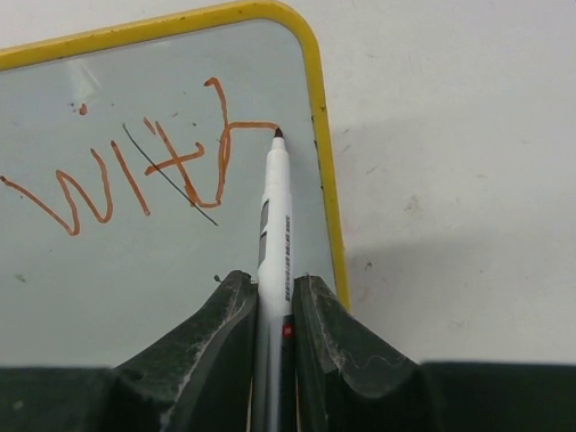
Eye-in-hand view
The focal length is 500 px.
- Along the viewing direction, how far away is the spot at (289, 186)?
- 159 millimetres or so.
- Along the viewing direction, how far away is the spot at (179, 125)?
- 171 millimetres or so.
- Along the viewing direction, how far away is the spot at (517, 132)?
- 365 millimetres or so.
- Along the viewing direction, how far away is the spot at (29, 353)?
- 232 millimetres or so.
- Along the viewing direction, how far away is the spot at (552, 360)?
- 294 millimetres or so.
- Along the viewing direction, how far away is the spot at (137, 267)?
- 205 millimetres or so.
